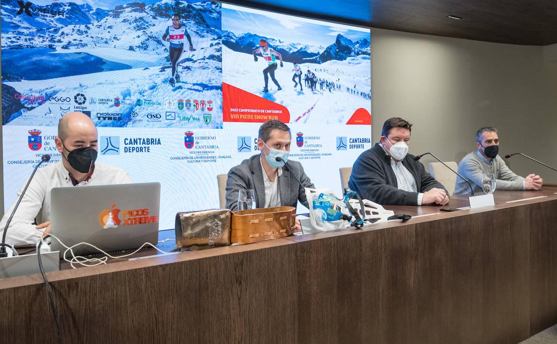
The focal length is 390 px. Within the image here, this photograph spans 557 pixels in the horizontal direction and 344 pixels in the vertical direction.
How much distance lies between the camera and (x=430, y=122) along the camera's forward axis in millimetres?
5020

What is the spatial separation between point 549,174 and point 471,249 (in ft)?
17.4

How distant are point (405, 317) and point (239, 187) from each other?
1.09m

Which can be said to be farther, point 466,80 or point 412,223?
point 466,80

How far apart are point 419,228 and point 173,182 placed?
245cm

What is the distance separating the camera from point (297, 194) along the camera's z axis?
2367mm

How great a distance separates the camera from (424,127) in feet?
16.3

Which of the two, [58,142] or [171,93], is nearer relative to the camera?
[58,142]

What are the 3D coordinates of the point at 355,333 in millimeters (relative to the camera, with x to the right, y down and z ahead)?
(267, 554, 1342)

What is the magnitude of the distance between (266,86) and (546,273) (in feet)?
9.09

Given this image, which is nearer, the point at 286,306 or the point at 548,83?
the point at 286,306

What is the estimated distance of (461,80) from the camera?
5.23 metres

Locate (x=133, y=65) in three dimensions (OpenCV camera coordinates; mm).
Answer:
(-1220, -894, 3273)

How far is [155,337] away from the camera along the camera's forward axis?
3.23 feet

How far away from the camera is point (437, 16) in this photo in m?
4.25

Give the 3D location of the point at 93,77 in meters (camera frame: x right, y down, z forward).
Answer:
(-1.48, -0.76, 3.12)

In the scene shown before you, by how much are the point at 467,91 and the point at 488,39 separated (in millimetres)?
754

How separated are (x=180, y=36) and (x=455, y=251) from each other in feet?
9.38

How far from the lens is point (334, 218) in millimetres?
1371

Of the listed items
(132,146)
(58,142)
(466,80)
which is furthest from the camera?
(466,80)

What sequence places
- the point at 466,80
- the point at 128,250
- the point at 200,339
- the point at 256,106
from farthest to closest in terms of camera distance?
the point at 466,80
the point at 256,106
the point at 128,250
the point at 200,339

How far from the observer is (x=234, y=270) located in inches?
43.1

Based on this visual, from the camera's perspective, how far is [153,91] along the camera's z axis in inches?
133
